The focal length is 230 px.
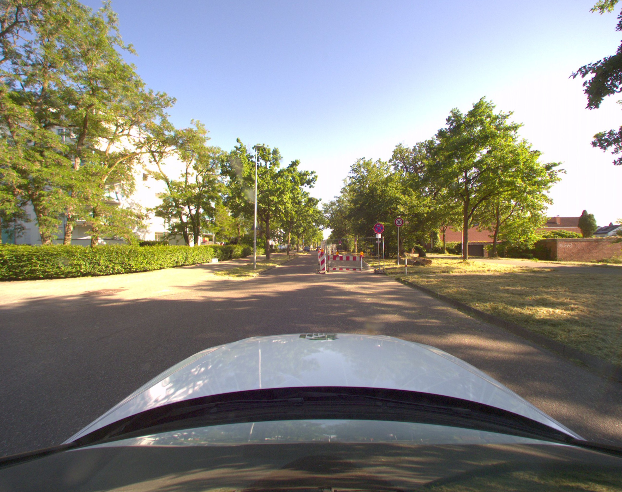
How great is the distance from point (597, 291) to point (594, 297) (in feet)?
4.25

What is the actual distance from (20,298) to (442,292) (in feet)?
44.9

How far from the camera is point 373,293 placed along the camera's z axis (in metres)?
7.52

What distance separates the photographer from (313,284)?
9.39 meters

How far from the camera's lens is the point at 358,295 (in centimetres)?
733

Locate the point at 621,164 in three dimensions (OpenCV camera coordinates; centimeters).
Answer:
(919, -237, 698)

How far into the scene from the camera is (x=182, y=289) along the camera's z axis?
9.29m

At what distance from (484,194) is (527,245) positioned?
1273 centimetres

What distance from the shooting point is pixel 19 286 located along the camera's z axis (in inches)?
380

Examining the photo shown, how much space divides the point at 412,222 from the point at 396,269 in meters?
11.3

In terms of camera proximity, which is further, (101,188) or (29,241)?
(29,241)

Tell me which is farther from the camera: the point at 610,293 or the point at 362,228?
the point at 362,228

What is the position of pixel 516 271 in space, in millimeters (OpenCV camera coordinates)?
(10677, 1400, 12359)

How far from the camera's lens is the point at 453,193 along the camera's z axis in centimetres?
1812

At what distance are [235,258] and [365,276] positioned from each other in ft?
66.1

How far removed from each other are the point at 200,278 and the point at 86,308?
5.58 metres

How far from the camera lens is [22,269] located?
34.4 ft

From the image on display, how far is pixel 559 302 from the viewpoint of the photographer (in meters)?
5.30

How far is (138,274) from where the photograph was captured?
12847 mm

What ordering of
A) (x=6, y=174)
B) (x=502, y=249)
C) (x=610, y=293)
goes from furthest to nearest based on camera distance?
(x=502, y=249), (x=6, y=174), (x=610, y=293)

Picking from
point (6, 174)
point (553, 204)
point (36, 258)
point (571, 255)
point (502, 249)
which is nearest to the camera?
point (36, 258)

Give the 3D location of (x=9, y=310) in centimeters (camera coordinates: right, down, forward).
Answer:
(-848, 181, 644)

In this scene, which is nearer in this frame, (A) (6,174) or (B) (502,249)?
(A) (6,174)
